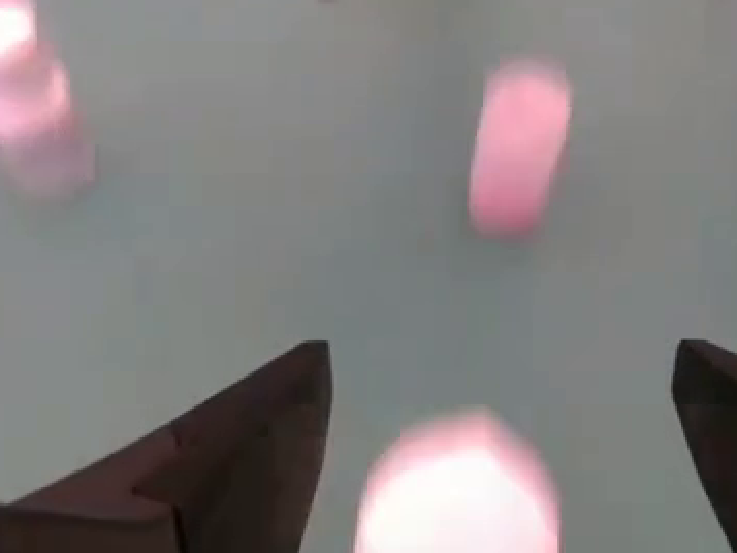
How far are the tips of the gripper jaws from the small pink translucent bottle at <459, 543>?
roughly 1.6 inches
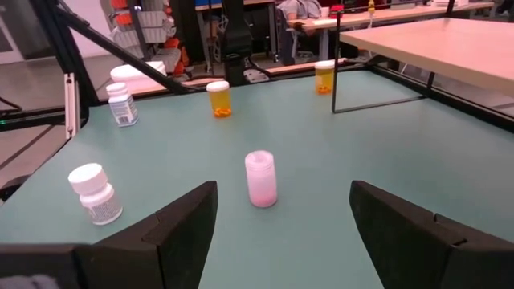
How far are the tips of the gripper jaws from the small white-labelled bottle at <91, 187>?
roughly 10.1 inches
